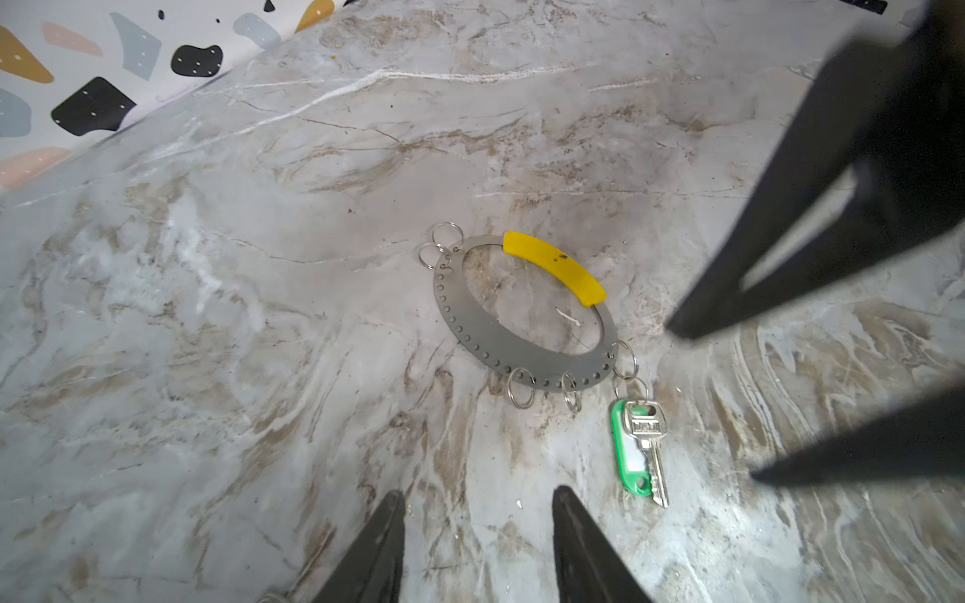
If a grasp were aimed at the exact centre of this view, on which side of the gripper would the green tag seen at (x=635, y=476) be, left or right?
right
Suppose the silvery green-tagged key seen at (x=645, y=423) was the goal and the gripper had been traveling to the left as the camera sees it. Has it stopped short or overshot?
overshot
